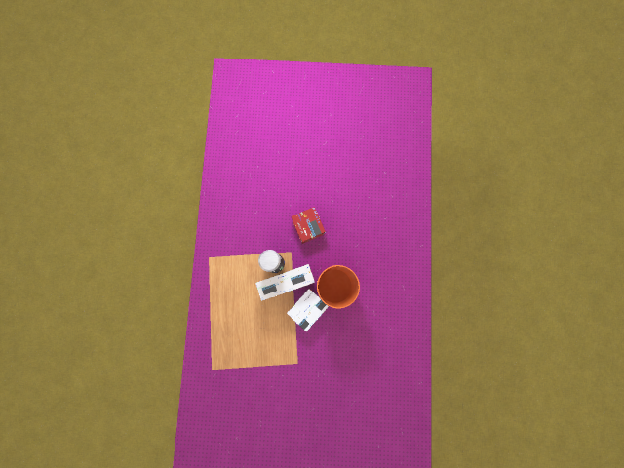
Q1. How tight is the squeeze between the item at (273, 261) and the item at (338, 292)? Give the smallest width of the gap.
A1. 0.099 m.

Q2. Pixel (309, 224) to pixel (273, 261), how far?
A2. 0.163 m.

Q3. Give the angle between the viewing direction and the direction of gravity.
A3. 8°.

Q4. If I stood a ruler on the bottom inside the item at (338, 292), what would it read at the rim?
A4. 0.124 m.

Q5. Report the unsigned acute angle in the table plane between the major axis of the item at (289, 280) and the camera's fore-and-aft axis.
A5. 72°.

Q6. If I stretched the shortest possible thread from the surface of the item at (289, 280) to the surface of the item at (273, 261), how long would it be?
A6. 0.010 m.

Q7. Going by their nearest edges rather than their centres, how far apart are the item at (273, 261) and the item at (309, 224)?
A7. 0.066 m.

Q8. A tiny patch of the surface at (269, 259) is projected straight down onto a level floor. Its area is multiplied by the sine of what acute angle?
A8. 90°.

